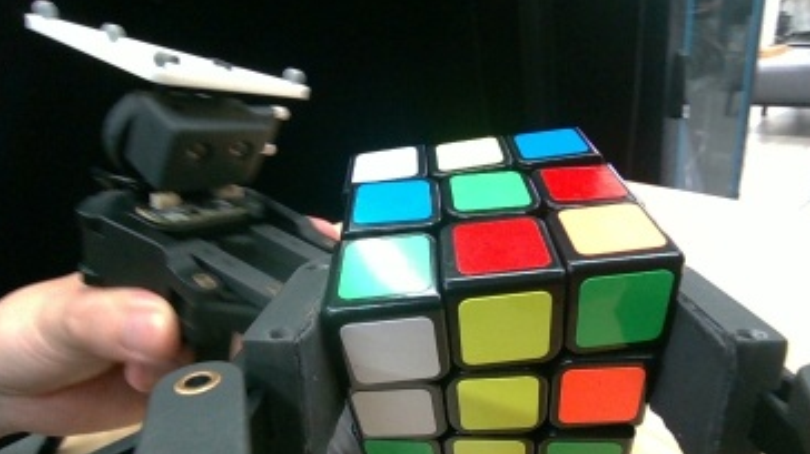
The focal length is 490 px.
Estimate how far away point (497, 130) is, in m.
1.55
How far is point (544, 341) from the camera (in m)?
0.08
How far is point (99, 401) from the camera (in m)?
0.21
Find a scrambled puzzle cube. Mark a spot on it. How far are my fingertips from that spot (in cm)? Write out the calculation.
Where the fingertips would meet: pixel (488, 286), depth ≈ 11.2 cm
Scrambled puzzle cube: pixel (492, 314), depth ≈ 7.7 cm
Ahead = object depth − fingertip depth = 7.7 − 11.2 = -3.5 cm
Right of the fingertips ≈ -0.2 cm
Down from the fingertips ≈ 0.2 cm
Total distance = √(ahead² + right² + down²) = √((-3.5)² + (-0.2)² + 0.2²) = 3.5 cm
